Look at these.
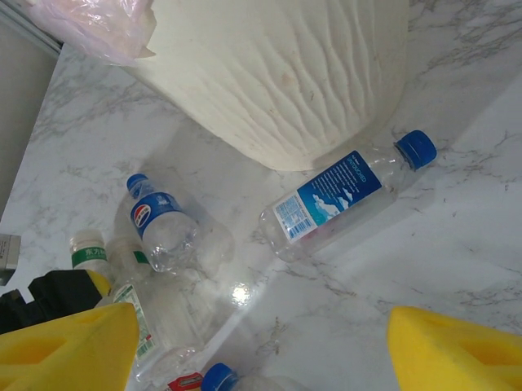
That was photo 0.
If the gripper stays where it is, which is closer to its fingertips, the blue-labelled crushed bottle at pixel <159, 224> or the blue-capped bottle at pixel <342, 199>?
The blue-capped bottle.
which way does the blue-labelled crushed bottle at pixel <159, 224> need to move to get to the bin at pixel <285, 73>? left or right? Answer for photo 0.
Right.
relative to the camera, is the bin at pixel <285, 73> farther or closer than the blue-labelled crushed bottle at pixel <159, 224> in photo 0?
Closer.
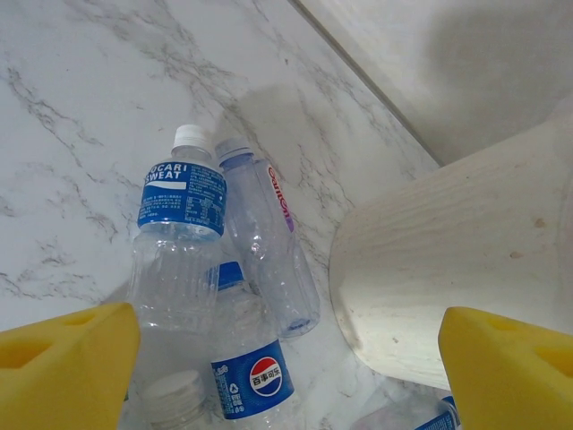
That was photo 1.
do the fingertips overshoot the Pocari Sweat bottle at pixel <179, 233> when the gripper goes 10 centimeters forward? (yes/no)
No.
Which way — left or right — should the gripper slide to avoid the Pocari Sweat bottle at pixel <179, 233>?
Right.
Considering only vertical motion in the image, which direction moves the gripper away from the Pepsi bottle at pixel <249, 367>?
Up.
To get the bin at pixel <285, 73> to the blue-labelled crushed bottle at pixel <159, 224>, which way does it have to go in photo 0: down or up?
Down.
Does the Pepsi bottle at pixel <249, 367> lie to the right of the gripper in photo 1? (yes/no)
No.
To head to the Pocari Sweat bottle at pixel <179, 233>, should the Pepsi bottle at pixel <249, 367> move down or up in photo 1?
Up.
